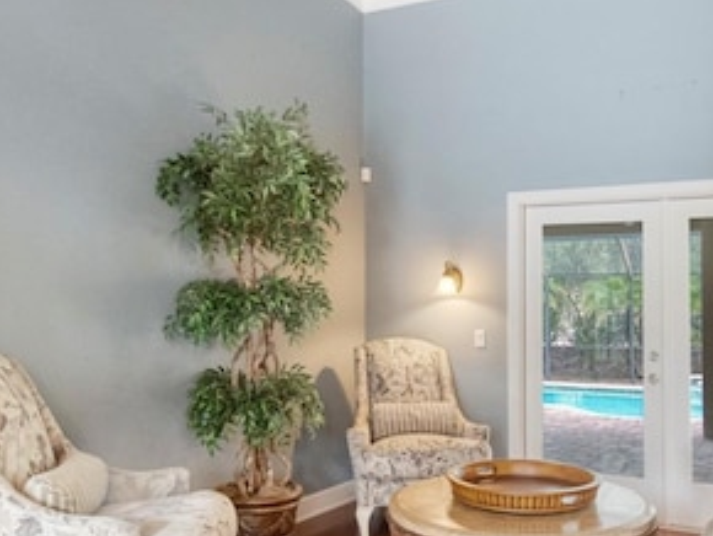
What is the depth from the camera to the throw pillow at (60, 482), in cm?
231.4
